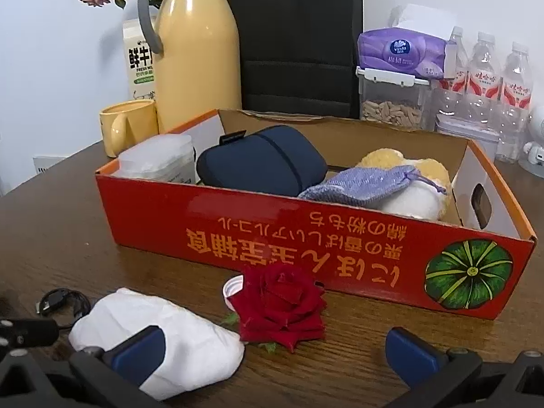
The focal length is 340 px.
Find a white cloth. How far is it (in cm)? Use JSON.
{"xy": [203, 353], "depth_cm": 18.2}
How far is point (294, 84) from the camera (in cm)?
52.3
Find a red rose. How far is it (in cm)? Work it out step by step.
Position in the image: (279, 305)
Opposite edges: (233, 294), (320, 315)
Span in pixels = sqrt((320 - 233)^2 + (315 - 294)^2) = 89 px
Real span: about 5.2 cm
Distance from the camera = focal length * real span / span in pixels = 340 * 5.2 / 89 = 19.9 cm
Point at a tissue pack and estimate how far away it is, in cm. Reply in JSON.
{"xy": [390, 48], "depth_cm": 41.2}
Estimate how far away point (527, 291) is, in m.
0.230
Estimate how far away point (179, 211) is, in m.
0.235
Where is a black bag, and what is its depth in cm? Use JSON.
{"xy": [297, 7], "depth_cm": 44.7}
